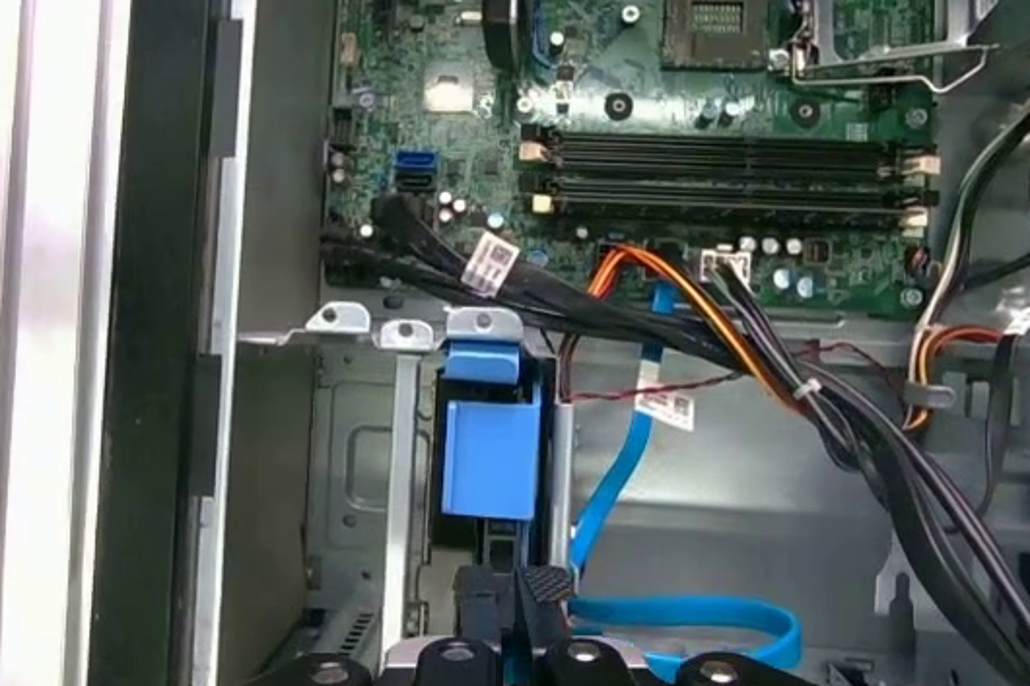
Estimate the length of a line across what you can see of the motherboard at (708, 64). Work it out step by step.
Actual size ≈ 23.7 cm
Edge pixels: (337, 51), (932, 73)
Apparent size = √((932 - 337)² + (73 - 51)²) = 595 px
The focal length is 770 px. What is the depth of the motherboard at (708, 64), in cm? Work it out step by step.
Depth = focal length × actual size / apparent size = 770 × 23.7 / 595 = 30.7 cm
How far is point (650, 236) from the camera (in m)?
0.31
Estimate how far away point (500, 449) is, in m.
0.18
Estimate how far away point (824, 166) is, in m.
0.30
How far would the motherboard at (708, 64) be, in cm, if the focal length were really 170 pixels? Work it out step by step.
Depth = focal length × actual size / apparent size = 170 × 23.7 / 595 = 6.8 cm
